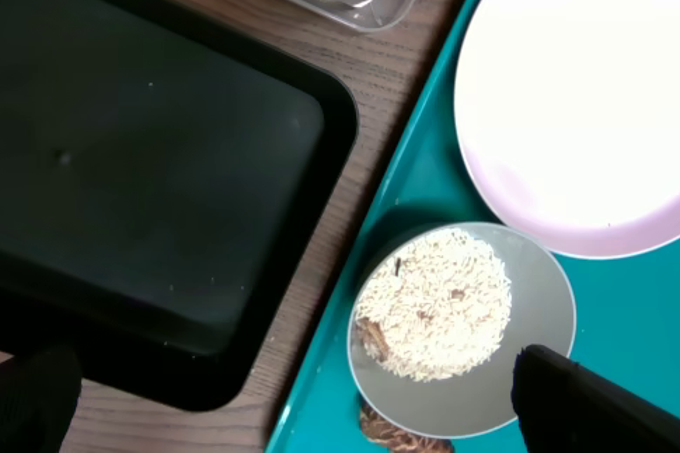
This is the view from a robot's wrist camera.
| left/right shift for the bowl at x=452, y=408 (m) | 0.09 to the right |
| fingers-to-bowl at x=452, y=408 vertical offset, tool frame (m) | 0.15 down |
| remaining stroke from the gripper tips to the black tray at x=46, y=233 (m) | 0.15 |
| lateral move to align with the black tray (m) | 0.14 to the left |
